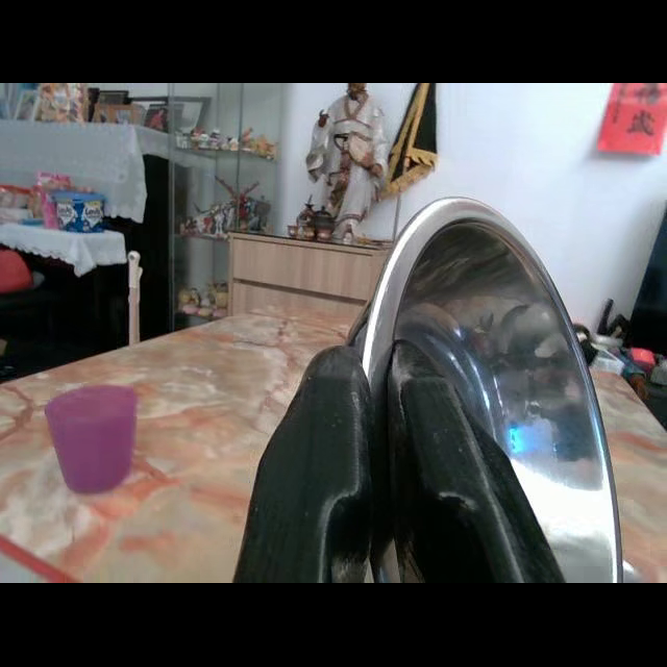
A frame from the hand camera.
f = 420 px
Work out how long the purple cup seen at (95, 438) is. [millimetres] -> 97 millimeters
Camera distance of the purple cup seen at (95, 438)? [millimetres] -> 354 millimeters
